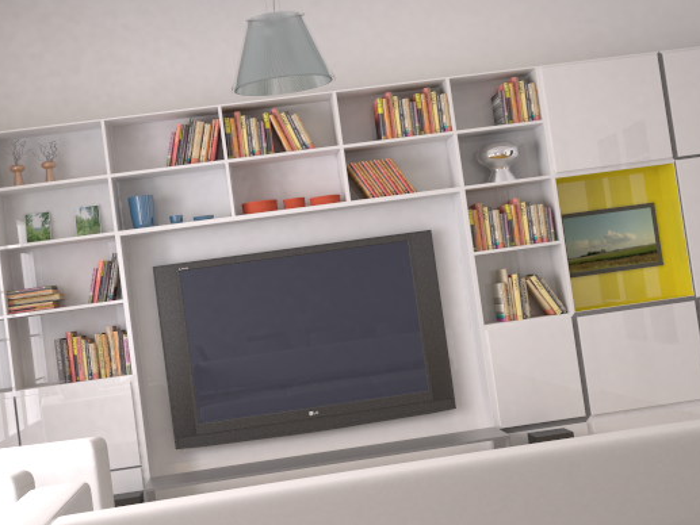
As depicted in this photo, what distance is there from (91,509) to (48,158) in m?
3.66

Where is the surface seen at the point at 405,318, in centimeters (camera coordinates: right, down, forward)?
(33, 33, 712)

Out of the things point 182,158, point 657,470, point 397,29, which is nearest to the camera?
point 657,470

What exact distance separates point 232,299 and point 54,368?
3.64 feet

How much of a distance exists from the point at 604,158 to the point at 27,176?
3393mm

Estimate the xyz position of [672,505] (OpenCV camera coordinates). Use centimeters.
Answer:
(83, 62, 311)

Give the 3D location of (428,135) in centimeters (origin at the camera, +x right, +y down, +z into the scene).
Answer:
(46, -74, 697)

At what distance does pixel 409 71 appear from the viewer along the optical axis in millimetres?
7346

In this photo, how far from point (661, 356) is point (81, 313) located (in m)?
3.39

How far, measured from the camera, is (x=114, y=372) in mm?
6854

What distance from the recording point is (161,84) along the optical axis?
722cm

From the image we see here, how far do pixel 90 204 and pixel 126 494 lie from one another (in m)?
1.71

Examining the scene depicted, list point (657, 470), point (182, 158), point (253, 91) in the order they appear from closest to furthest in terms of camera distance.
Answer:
point (657, 470) < point (253, 91) < point (182, 158)

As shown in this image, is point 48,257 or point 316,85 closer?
point 316,85

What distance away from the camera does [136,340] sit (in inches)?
274

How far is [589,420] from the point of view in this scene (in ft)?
22.9

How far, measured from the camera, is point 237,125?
6.96 m

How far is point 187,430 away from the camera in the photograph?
23.0 feet

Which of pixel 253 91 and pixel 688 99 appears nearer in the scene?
pixel 253 91

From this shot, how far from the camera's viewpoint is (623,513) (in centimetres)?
309

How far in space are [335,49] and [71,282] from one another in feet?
6.94

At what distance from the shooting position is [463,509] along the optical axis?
10.0 ft

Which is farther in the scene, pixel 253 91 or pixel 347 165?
pixel 347 165
